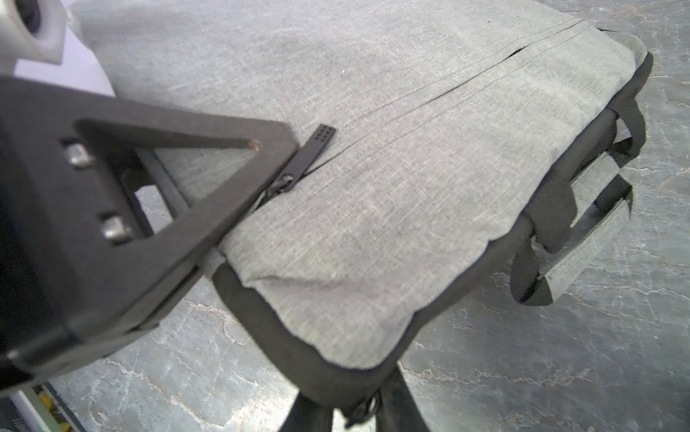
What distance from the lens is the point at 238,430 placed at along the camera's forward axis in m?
0.207

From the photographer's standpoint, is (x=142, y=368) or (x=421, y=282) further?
(x=142, y=368)

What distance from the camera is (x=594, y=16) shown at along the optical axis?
0.280 meters

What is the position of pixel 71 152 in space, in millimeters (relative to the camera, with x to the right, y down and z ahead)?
(-70, -15, 67)

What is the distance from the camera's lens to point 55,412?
245 mm

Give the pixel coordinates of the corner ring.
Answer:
[363,410]

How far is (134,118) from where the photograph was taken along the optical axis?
81 mm

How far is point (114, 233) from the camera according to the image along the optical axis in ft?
0.219

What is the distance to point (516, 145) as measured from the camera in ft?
0.413

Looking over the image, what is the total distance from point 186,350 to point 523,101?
321 mm

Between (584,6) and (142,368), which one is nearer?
(142,368)

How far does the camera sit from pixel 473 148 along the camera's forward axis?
121mm

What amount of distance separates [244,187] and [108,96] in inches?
1.81

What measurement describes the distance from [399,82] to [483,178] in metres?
0.068

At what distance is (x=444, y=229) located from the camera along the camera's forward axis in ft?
0.319

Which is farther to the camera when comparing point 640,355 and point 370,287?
point 640,355

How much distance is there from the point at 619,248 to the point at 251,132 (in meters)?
0.272

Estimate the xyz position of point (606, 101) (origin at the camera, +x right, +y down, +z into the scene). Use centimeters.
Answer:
(16.4, -6.6, 15.6)
